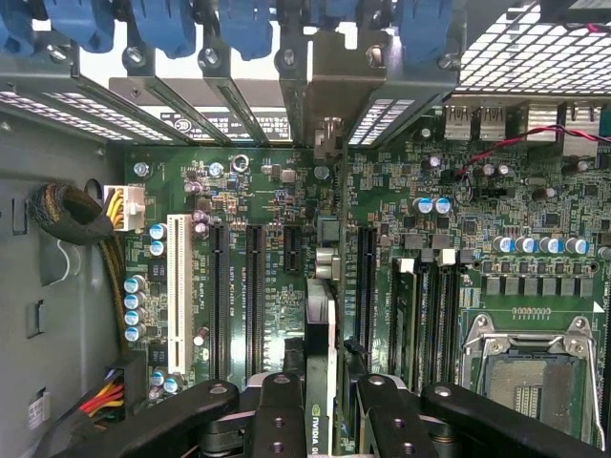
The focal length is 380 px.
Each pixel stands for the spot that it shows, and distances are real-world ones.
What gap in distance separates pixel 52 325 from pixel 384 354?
0.166 metres

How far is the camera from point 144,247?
8.22 inches

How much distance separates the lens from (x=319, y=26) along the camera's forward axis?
0.096 m

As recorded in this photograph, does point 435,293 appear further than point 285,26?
Yes

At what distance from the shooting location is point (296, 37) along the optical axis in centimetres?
9.7

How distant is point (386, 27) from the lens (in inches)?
3.68

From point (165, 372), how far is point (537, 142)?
0.751ft

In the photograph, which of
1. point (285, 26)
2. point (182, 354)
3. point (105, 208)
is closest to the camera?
point (285, 26)

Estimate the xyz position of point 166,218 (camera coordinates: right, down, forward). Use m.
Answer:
(-0.077, -0.008, 0.209)

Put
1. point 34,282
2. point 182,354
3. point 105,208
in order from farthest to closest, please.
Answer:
point 182,354, point 105,208, point 34,282

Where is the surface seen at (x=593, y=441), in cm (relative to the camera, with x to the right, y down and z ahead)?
(16.5, 11.9, 21.3)

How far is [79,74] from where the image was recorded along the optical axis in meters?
0.101

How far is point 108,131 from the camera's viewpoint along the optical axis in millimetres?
170

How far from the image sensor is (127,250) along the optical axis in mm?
209

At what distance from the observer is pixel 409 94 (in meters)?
0.109

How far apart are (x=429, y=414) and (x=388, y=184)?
0.135 meters

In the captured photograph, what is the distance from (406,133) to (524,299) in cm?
11.5

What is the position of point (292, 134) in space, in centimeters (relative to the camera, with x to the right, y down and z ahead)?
(-0.6, -4.8, 18.0)

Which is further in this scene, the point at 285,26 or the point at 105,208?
the point at 105,208

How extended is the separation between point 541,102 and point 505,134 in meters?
0.023

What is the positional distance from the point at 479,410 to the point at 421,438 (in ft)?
0.069

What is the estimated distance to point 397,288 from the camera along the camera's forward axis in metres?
0.210

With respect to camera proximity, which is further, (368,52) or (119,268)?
(119,268)
